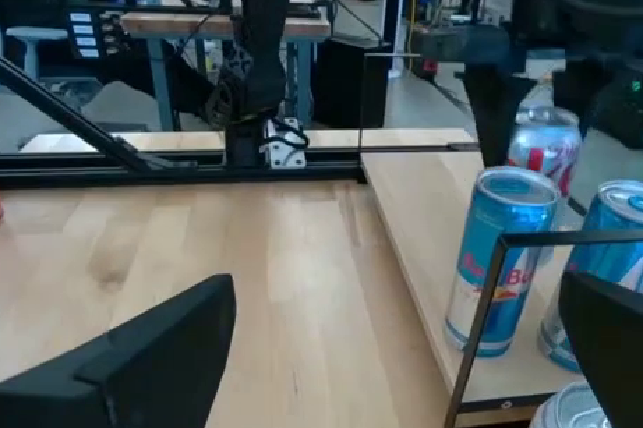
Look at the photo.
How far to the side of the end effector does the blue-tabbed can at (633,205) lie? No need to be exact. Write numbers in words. Right by sixteen centimetres
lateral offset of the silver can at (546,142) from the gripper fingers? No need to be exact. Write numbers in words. Right by twelve centimetres
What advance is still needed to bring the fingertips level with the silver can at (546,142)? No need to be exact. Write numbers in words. Twenty-two centimetres
